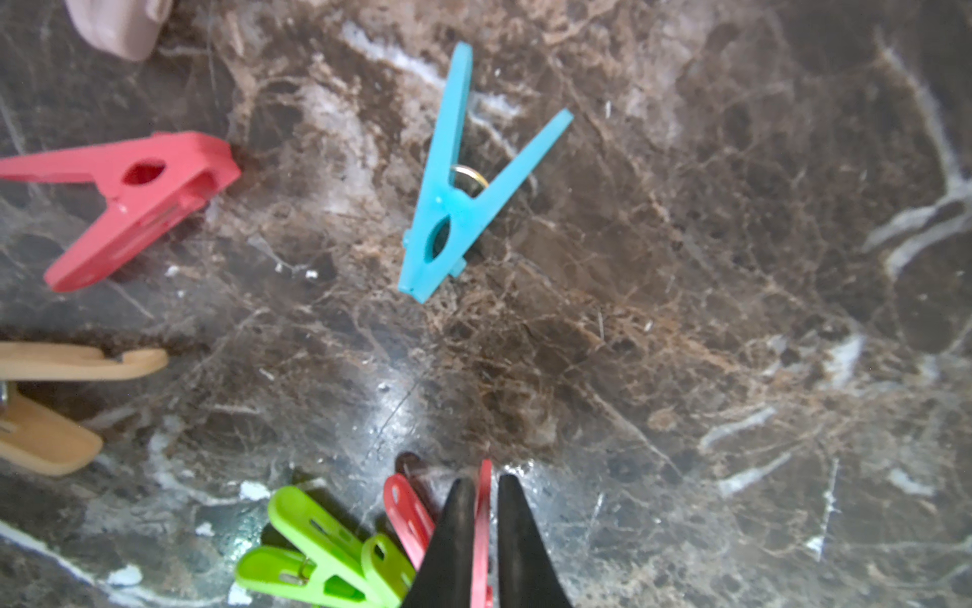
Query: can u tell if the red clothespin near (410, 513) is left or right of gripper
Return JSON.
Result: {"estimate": "left"}
